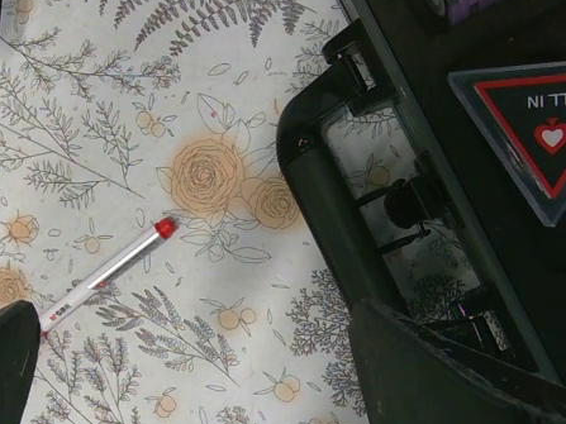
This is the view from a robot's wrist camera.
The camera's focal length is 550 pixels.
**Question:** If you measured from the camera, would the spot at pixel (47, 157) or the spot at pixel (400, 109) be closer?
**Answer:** the spot at pixel (400, 109)

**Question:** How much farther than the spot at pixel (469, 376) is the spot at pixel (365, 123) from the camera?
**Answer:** approx. 19.2 cm

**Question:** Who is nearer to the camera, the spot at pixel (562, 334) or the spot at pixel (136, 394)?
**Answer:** the spot at pixel (562, 334)

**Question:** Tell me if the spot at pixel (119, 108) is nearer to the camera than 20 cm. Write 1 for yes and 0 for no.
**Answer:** 0

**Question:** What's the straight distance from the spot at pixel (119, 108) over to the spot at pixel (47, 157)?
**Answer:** approx. 5.3 cm

